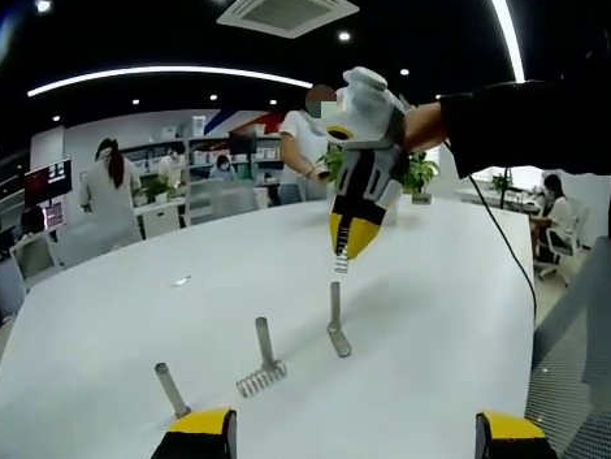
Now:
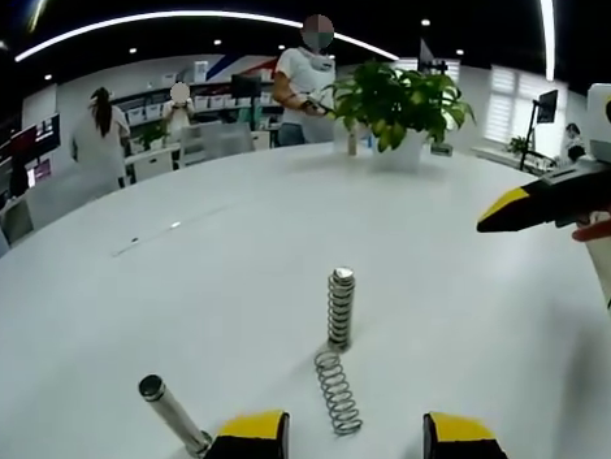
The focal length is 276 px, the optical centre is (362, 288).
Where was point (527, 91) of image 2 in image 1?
hidden
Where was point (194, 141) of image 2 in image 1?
[198, 196]
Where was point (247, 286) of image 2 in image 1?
[283, 301]
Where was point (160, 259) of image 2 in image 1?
[216, 289]
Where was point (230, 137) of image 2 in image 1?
[232, 193]
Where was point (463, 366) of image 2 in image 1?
[407, 331]
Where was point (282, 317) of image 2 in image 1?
[307, 314]
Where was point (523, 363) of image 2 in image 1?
[446, 330]
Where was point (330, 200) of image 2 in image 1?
[329, 251]
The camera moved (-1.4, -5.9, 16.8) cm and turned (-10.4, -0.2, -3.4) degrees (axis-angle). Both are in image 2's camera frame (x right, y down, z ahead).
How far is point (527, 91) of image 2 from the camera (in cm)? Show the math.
Match in image 1: hidden, so can't triangulate
Estimated depth ≈ 342.3 cm
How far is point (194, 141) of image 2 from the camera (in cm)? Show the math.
Match in image 1: (198, 196)
Lens distortion: too large to triangulate
Estimated depth ≈ 199.7 cm
